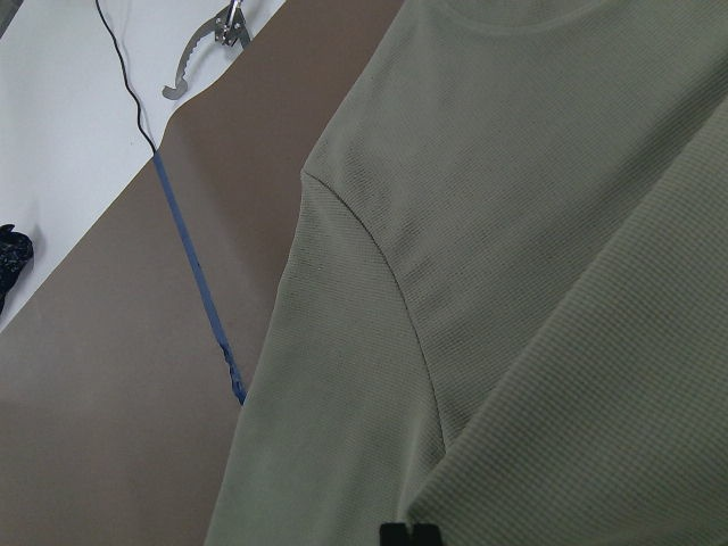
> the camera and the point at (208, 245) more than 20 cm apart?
Yes
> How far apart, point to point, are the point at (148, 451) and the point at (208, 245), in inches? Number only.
6.9
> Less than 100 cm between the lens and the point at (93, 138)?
Yes
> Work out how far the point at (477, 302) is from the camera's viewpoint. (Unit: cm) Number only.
28.9
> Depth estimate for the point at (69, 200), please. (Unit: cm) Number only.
76.3
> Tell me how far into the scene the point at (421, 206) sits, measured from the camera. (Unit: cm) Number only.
31.6
